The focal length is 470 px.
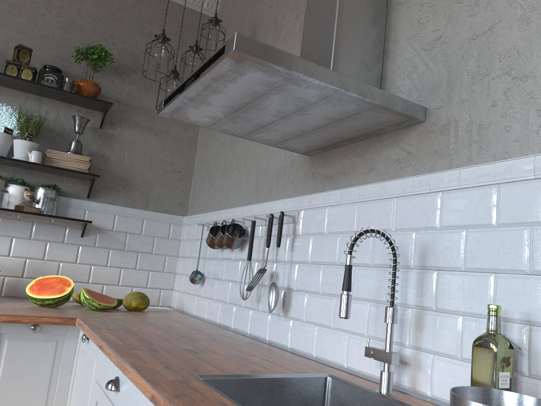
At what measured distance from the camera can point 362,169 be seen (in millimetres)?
1825

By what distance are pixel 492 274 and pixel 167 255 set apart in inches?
101

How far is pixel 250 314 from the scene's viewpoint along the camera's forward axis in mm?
2318

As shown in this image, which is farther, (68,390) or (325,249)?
(68,390)

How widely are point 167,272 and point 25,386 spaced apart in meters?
1.29

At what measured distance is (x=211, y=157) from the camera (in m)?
3.31

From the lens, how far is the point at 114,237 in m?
3.18

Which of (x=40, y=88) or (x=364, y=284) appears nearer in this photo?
(x=364, y=284)

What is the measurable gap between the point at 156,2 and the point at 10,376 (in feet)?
8.84

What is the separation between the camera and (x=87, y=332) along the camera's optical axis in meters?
1.96

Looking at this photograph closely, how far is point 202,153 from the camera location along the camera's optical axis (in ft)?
11.4

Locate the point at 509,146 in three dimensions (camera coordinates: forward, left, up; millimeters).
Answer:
(1294, -604, 157)

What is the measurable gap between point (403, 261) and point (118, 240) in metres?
2.29

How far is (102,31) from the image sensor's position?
330cm

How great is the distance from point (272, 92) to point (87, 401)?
1.42 metres

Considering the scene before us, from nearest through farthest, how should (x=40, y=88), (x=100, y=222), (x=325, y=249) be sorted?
(x=325, y=249)
(x=40, y=88)
(x=100, y=222)

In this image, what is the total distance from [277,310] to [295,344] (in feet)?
0.70

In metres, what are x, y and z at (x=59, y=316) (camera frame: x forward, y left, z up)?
(2.21, 1.09, -0.54)

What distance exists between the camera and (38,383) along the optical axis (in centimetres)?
218

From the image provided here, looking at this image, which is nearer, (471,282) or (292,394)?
(471,282)

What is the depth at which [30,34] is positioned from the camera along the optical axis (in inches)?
120

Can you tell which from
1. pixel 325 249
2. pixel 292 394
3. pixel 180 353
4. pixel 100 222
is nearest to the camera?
pixel 292 394

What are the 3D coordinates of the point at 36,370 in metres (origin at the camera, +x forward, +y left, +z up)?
(2.18, 1.19, -0.78)
